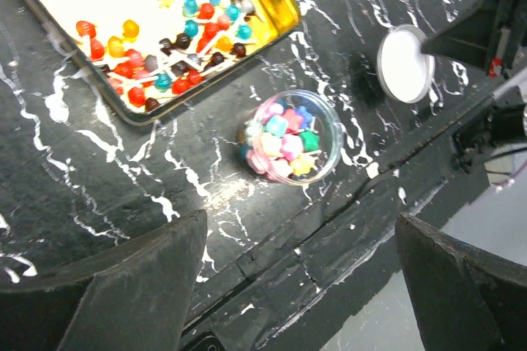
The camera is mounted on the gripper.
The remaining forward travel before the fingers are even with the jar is 14.3 centimetres.
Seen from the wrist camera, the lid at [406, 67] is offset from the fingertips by 12.0 centimetres right.
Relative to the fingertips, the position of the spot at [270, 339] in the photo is lower.
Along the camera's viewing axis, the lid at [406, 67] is 36.5 centimetres out.
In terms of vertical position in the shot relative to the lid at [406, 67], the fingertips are further down.
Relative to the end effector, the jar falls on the left.
